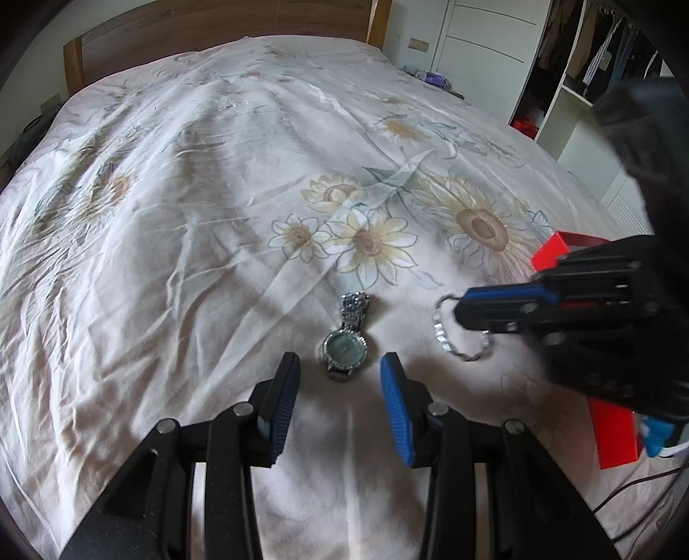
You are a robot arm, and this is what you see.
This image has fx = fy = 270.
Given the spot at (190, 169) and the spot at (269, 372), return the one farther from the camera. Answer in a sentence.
As for the spot at (190, 169) and the spot at (269, 372), the farther away is the spot at (190, 169).
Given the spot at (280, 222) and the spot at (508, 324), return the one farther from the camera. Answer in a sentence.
As for the spot at (280, 222) and the spot at (508, 324), the farther away is the spot at (280, 222).
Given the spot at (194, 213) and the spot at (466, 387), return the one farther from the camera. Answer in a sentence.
As for the spot at (194, 213) and the spot at (466, 387), the farther away is the spot at (194, 213).
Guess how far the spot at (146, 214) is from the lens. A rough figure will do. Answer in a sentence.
Measured from the camera, the spot at (146, 214) is 136mm away.
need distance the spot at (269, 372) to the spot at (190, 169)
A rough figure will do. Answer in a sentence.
The actual distance between the spot at (269, 372) and the spot at (190, 169) is close to 179mm.
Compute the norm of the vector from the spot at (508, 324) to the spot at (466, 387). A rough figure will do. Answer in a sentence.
In the real scene, the spot at (508, 324) and the spot at (466, 387) are separated by 44mm, point to point.
